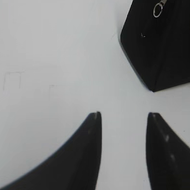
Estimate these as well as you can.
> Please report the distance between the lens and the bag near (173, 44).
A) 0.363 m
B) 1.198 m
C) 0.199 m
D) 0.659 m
A
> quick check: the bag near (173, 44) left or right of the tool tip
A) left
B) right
B
